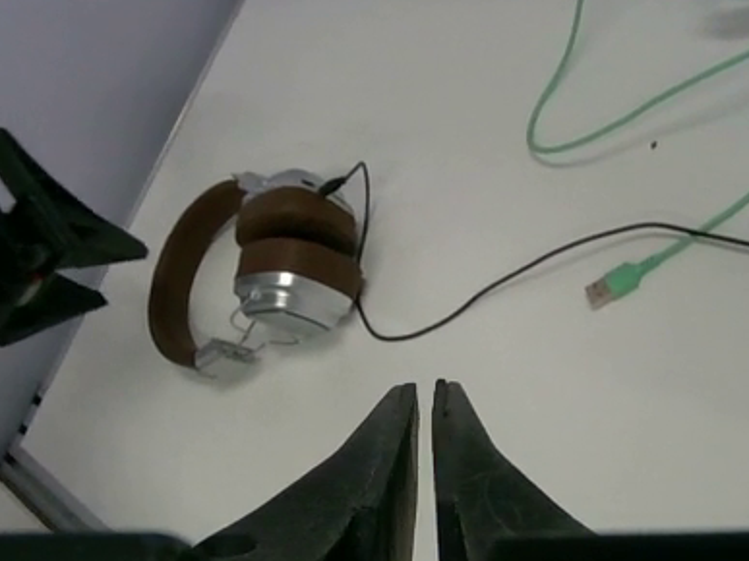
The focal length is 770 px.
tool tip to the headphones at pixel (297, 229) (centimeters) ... 36
